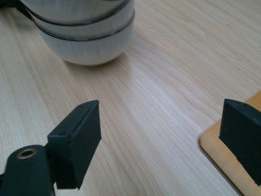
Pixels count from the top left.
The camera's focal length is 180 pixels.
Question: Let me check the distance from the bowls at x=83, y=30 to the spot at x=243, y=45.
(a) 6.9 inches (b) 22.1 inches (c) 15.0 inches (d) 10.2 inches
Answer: d

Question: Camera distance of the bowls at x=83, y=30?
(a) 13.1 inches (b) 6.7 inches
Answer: b

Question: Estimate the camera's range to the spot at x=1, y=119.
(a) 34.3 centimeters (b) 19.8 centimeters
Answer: b

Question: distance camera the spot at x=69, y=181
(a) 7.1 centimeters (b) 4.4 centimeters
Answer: a

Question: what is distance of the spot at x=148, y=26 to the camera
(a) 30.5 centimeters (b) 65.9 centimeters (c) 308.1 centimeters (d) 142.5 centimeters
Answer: a

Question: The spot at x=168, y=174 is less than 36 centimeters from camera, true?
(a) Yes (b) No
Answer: a

